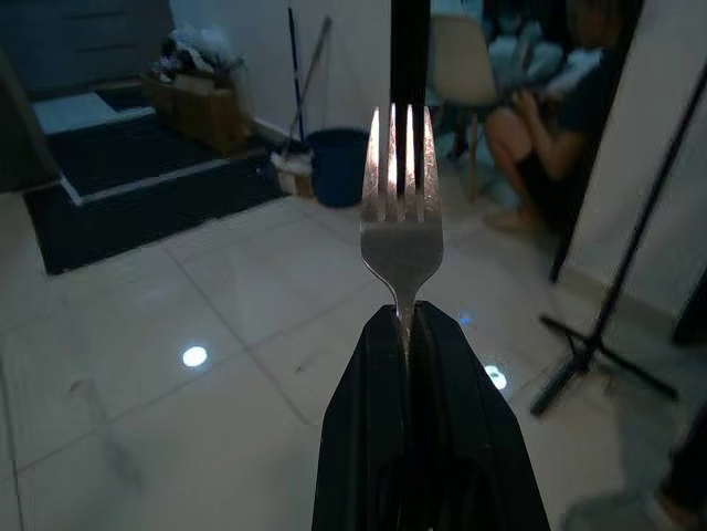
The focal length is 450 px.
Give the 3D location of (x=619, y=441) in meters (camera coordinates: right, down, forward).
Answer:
(0.553, 0.379, 0.936)

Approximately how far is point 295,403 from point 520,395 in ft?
1.705

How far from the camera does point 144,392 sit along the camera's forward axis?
1074 millimetres

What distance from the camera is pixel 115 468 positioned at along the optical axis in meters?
0.920

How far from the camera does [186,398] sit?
3.456 feet

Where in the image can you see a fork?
[400,211]

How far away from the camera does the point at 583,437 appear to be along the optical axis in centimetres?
95.0

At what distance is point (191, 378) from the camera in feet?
3.621

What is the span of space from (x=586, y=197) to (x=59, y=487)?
4.619 feet

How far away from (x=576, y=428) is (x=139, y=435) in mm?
946

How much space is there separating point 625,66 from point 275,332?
107.7cm

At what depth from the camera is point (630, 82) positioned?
104.2 centimetres

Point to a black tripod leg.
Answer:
(634, 371)

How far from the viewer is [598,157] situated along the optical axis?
116.1cm

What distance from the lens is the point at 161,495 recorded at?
871 millimetres

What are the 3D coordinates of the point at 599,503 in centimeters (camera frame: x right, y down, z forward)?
(46.6, 46.4, 85.5)
